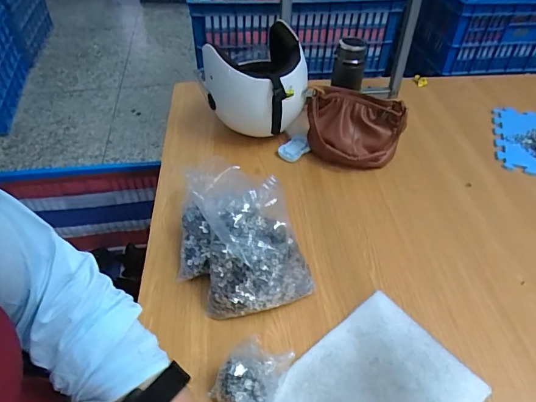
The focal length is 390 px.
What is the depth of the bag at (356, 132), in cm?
90.5
